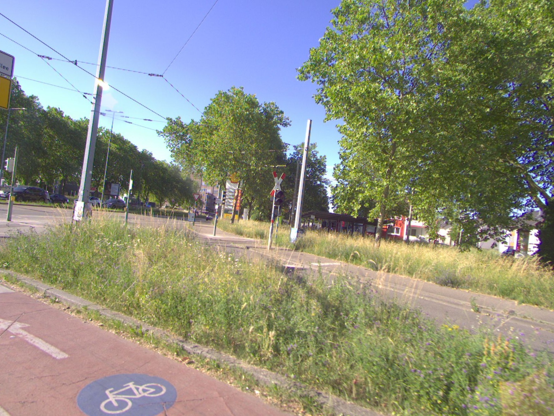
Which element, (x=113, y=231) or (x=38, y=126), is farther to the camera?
(x=38, y=126)

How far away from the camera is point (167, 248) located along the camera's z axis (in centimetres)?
753

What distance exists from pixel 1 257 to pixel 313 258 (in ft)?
38.6

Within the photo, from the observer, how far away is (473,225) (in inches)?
732

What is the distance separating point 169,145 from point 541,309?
37.5 m

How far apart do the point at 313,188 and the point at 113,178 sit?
155 ft

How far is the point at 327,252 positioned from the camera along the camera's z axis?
16137mm

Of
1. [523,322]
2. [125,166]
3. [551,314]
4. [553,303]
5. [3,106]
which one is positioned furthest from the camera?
[125,166]

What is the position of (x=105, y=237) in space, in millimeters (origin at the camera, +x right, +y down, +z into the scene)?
(-3992, 660, 7754)

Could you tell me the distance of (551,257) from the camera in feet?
73.5

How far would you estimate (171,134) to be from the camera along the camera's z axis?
136 feet

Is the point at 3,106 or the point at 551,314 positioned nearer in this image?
the point at 551,314

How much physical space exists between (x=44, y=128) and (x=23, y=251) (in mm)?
65745

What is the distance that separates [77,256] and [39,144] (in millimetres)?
57394

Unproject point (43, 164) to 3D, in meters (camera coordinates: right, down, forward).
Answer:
(-39.14, -7.07, 55.82)

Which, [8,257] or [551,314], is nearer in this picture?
[8,257]

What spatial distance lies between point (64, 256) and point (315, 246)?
42.4 ft

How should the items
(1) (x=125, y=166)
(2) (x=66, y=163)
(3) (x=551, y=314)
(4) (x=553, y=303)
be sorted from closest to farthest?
(3) (x=551, y=314) → (4) (x=553, y=303) → (2) (x=66, y=163) → (1) (x=125, y=166)

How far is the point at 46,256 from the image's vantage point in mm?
5779

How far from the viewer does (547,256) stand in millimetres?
22439

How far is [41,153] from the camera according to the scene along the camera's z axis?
52.3 metres

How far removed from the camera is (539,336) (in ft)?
23.6

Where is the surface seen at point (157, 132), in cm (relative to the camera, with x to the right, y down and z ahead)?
(-1444, -872, 4080)
